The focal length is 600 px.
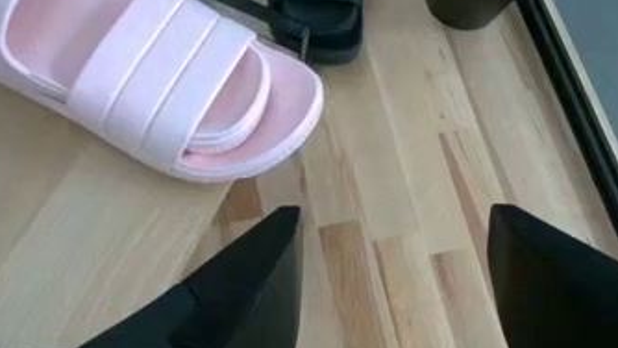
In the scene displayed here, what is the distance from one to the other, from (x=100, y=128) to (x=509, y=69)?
43.1 centimetres

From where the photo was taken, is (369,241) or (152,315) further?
(369,241)

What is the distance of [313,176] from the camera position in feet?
1.812

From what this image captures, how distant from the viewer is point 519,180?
1.862ft

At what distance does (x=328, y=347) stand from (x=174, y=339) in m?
0.455

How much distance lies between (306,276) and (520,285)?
0.437 metres

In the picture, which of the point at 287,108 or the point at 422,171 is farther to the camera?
the point at 422,171

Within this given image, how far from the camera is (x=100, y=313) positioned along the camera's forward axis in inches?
13.78

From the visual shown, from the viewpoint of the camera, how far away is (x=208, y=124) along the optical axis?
0.353 meters

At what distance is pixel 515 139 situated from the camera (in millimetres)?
585

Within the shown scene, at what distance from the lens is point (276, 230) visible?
95mm

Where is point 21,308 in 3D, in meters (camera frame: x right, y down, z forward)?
(-0.158, 0.073, 0.347)

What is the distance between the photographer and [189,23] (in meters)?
0.354

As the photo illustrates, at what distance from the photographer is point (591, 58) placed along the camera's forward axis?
172.7cm

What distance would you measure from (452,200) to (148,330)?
1.681 feet

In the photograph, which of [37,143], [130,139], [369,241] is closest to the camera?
[130,139]

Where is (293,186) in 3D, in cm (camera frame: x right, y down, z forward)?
(-1.3, 1.0, 54.8)
